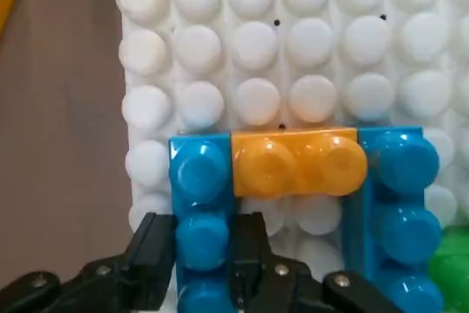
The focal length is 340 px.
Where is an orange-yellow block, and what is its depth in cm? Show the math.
Position in the image: (296, 164)
Edge pixels: (233, 167), (366, 160)
Size in pixels = √((366 − 233)² + (167 − 160)²) = 133 px
Real size ≈ 6.0 cm
Distance = focal length × real size / size in pixels = 340 × 6.0 / 133 = 15.3 cm
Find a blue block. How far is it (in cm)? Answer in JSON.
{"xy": [203, 229], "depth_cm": 13.0}
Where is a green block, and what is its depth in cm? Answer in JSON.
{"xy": [466, 276], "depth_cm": 15.2}
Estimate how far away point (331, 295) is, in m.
0.091
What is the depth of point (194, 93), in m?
0.188
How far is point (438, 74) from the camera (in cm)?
18.2
